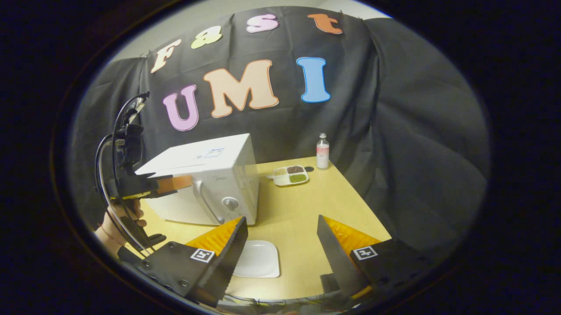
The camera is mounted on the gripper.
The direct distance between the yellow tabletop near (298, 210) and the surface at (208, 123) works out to 68.2 centimeters.
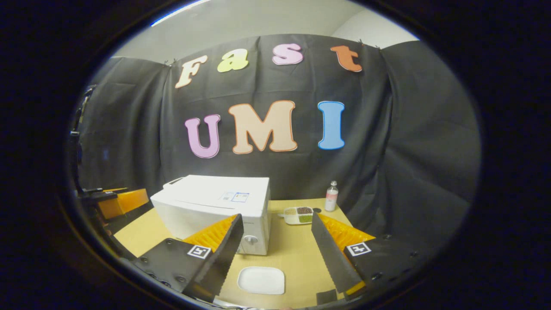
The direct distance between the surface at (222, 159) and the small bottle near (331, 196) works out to 65.9 centimeters.
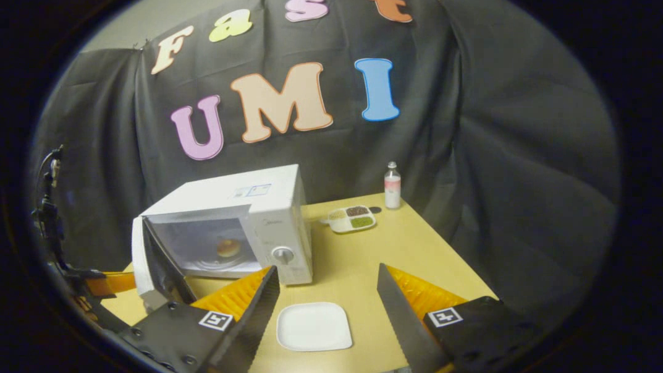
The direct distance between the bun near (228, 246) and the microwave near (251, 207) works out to 28.1 centimeters.
